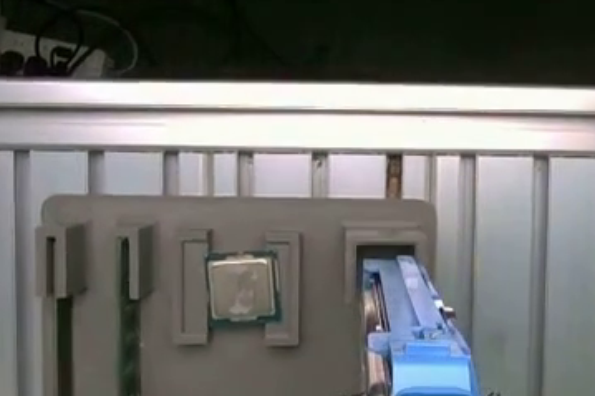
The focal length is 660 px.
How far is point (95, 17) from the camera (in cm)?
115.0
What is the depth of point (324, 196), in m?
0.35
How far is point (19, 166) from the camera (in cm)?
34.6
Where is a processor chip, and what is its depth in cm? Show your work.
Position in the image: (242, 279)
Endpoints: (241, 254), (244, 322)
Apparent span = sqrt((244 - 241)^2 + (322 - 254)^2) = 68 px
True span: about 3.5 cm
Distance = focal length * true span / apparent span = 660 * 3.5 / 68 = 34.0 cm
